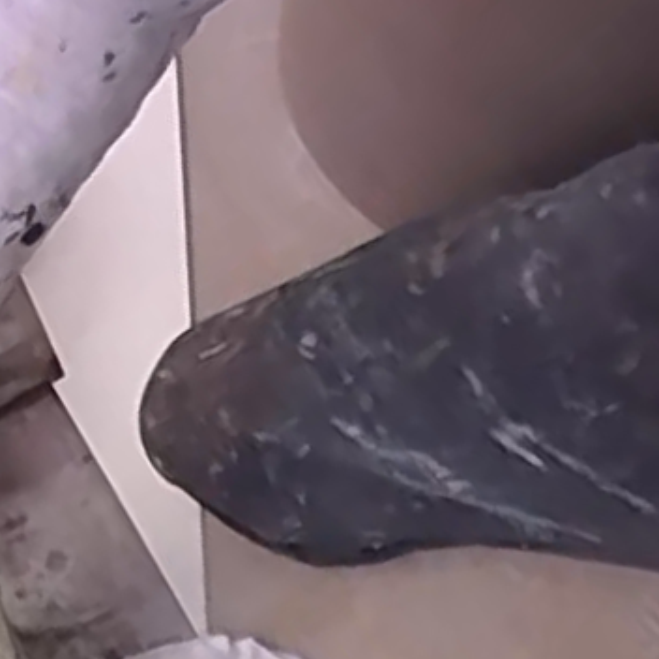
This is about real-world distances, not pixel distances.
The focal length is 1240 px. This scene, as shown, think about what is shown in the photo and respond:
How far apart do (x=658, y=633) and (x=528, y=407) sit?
254 mm

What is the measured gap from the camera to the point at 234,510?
68.0cm

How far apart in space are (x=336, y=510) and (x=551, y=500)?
0.402 ft

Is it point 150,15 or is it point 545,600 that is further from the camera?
point 545,600

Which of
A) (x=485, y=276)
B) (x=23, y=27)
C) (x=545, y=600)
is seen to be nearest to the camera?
(x=23, y=27)

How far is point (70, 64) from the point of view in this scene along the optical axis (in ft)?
1.215

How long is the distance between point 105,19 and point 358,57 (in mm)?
455

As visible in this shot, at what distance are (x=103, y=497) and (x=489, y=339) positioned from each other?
0.298 meters

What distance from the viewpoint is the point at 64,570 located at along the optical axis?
28.57 inches

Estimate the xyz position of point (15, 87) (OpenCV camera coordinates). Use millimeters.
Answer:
(-96, -74, 369)

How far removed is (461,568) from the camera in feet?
2.460

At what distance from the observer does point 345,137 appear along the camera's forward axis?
0.832 m

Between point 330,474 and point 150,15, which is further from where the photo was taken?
point 330,474

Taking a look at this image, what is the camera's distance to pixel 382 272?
24.47 inches

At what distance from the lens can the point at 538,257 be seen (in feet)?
1.915

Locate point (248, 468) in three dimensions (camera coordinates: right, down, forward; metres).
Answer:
(-0.044, 0.074, 0.657)

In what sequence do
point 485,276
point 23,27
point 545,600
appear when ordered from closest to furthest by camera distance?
point 23,27 < point 485,276 < point 545,600

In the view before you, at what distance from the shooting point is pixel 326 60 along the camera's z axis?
0.805m

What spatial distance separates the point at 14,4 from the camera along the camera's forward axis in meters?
0.360

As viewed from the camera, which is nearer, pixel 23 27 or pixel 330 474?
pixel 23 27

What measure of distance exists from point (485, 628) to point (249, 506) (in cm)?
16.4

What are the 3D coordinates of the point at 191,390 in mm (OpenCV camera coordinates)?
(-76, 33, 674)

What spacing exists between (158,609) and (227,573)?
0.046 meters
